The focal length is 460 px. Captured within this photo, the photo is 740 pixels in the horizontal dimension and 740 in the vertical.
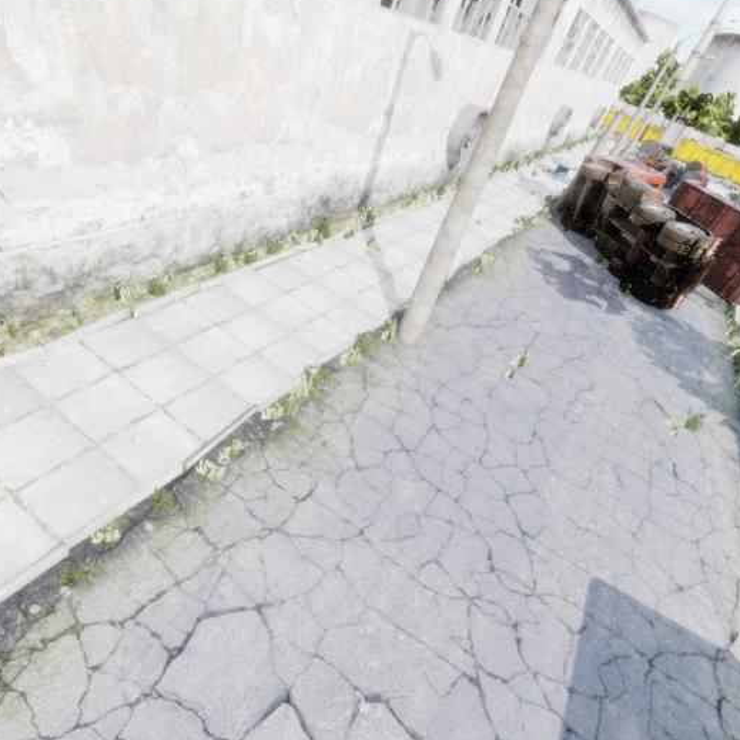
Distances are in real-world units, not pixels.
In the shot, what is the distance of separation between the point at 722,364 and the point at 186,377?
50.5 feet

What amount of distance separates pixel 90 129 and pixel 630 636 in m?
10.4

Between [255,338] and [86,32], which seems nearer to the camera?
[86,32]

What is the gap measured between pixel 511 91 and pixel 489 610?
7.50 metres

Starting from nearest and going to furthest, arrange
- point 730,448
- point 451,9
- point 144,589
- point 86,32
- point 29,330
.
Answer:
1. point 144,589
2. point 86,32
3. point 29,330
4. point 730,448
5. point 451,9

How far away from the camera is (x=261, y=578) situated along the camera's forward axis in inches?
222

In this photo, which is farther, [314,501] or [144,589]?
[314,501]

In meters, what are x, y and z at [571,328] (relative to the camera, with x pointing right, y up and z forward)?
(5.75, 1.21, 12.83)

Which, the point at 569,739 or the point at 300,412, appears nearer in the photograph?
the point at 569,739

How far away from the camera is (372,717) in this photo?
488 cm

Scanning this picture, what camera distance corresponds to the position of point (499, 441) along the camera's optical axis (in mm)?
8545

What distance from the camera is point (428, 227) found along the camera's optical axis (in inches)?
609

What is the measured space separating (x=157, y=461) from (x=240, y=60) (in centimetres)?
685

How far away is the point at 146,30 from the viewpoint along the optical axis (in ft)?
20.6

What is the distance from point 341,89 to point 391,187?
5.24m

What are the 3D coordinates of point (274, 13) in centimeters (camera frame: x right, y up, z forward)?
(-169, 634, 777)

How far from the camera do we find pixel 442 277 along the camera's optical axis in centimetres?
892

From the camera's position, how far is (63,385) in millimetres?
6802

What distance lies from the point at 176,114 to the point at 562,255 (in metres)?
14.5

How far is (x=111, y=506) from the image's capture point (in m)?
5.61

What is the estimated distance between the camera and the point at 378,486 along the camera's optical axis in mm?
7048

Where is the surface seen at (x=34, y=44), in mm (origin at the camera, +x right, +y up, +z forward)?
(-4042, 3940, 5383)

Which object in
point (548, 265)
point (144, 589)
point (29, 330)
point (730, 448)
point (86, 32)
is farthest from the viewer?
point (548, 265)
